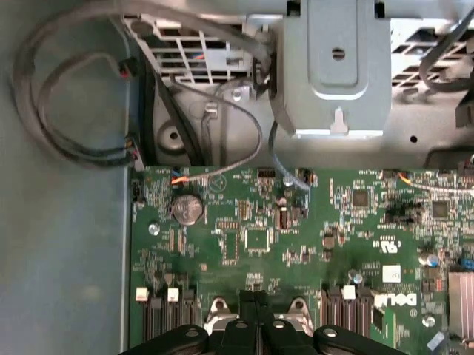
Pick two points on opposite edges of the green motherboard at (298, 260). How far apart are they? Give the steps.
Actual span ≈ 23.4 cm
Endpoints: (130, 258), (459, 263)
Span in pixels = √((459 - 130)² + (263 - 258)²) = 329 px
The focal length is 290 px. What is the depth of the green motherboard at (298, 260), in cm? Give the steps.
Depth = focal length · actual span / span in pixels = 290 · 23.4 / 329 = 20.6 cm
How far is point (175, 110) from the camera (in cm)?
22.0
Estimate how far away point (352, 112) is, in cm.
12.8
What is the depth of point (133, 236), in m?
0.206
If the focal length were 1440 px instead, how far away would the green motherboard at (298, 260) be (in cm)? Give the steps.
Depth = focal length · actual span / span in pixels = 1440 · 23.4 / 329 = 102.4 cm
